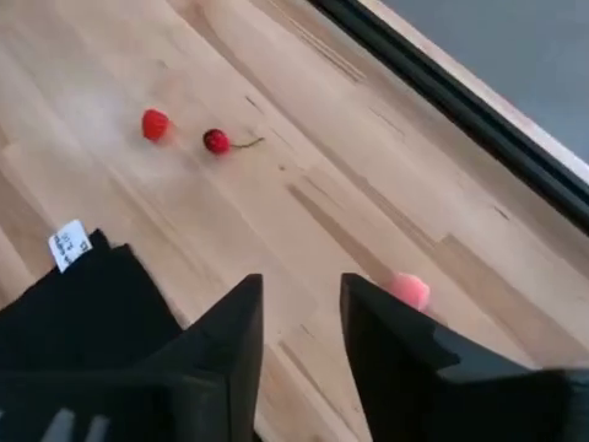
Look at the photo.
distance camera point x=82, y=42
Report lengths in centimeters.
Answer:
40.7 cm
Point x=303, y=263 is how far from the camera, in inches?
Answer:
13.1 in
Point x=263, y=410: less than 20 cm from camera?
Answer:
nope
